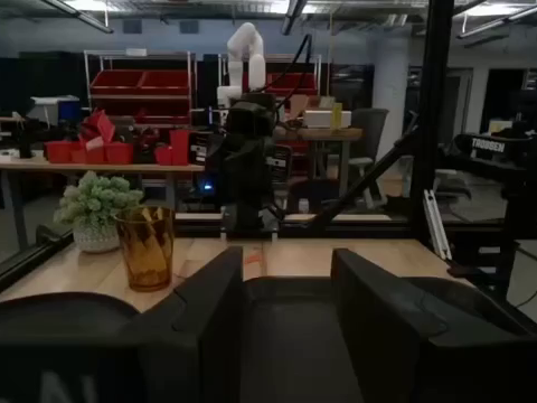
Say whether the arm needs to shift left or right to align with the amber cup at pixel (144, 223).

Left, I think.

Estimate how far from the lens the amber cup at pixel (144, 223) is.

Maybe 51.4 centimetres.

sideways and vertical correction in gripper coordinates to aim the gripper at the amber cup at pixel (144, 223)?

Move the gripper 17.7 centimetres to the left and 14.4 centimetres down.

